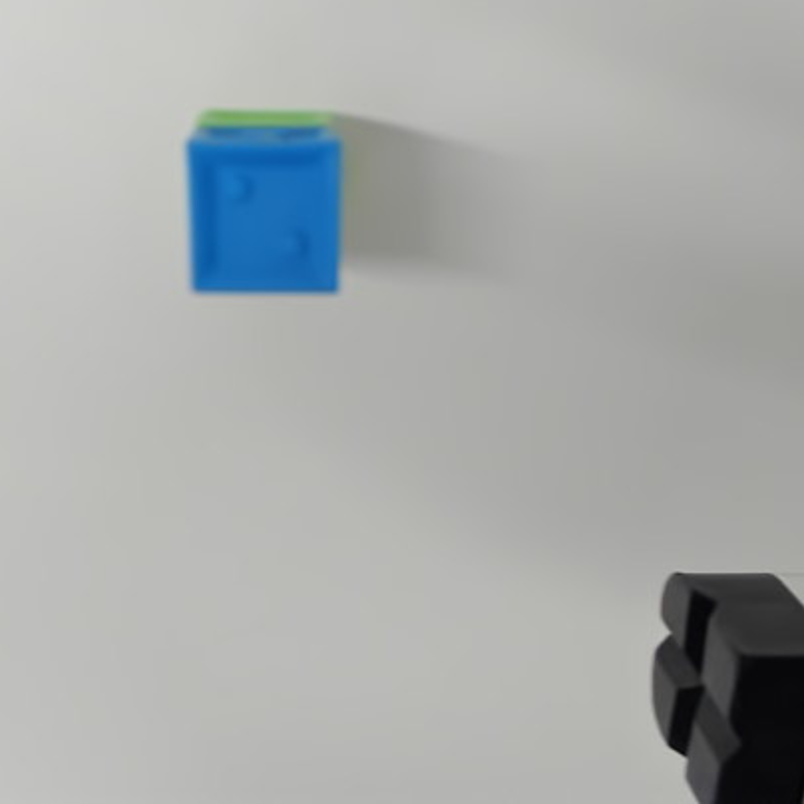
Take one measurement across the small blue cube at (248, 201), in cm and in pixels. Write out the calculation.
Real span ≈ 5.1 cm
Endpoints: (192, 201), (339, 201)
Span in the image = 339 − 192 = 147 px
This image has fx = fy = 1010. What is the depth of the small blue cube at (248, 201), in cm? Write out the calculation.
Distance = focal length × real span / span in the image = 1010 × 5.1 / 147 = 35.0 cm
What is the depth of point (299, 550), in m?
0.495
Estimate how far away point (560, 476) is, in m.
0.483
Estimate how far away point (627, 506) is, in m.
0.487
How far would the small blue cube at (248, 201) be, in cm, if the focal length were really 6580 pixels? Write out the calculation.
Distance = focal length × real span / span in the image = 6580 × 5.1 / 147 = 228.3 cm
